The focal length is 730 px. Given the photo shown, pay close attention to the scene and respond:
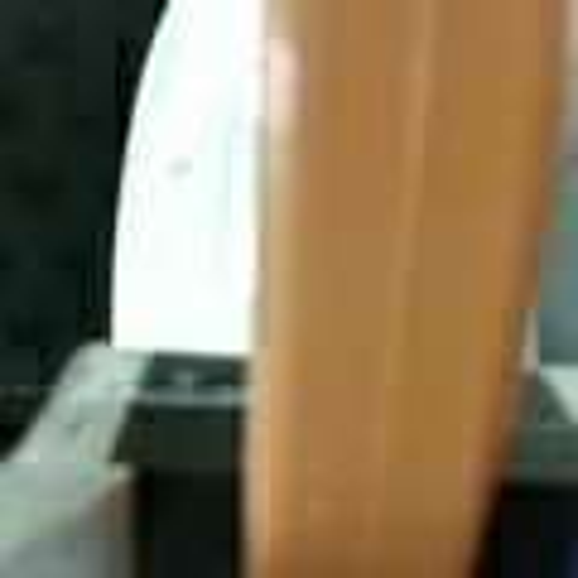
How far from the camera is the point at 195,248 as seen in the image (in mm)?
245

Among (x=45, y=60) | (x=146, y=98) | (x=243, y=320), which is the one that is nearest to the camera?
(x=243, y=320)

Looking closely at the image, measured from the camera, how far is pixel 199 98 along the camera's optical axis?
0.842 feet

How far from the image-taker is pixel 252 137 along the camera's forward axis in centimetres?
23.7

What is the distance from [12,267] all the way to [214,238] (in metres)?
0.467

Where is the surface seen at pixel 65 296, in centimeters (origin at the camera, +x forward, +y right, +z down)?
(67.8, -22.9, -1.4)

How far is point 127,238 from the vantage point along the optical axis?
366 mm

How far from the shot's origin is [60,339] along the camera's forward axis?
2.277 feet

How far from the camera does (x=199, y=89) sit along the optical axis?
25.9cm

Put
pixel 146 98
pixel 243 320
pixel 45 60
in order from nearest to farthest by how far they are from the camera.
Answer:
1. pixel 243 320
2. pixel 146 98
3. pixel 45 60

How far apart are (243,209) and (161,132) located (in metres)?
0.086

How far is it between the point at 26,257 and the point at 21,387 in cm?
13.4

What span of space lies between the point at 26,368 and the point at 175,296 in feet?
1.608

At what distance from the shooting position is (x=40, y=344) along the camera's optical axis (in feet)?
2.262

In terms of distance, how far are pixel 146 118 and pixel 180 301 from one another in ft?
0.343

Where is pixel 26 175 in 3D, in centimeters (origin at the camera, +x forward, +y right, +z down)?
(62.1, -24.1, -11.5)

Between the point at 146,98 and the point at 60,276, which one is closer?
the point at 146,98

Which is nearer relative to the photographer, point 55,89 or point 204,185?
point 204,185

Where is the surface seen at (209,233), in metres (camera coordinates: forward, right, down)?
(0.246, -0.035, -0.026)

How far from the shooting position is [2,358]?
68.6 centimetres

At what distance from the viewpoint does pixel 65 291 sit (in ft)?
2.217
